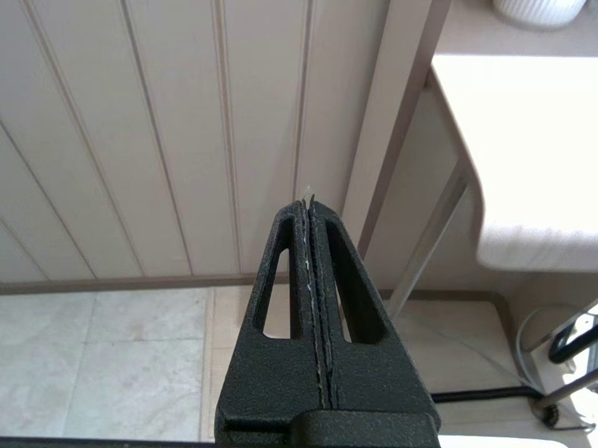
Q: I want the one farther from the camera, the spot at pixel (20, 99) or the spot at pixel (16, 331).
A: The spot at pixel (16, 331).
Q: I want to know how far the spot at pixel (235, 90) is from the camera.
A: 66.1 cm.
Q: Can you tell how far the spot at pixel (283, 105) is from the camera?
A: 68.8 cm.
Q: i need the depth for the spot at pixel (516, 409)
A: 95.7 cm.
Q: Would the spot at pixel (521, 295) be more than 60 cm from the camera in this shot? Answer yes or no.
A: Yes.
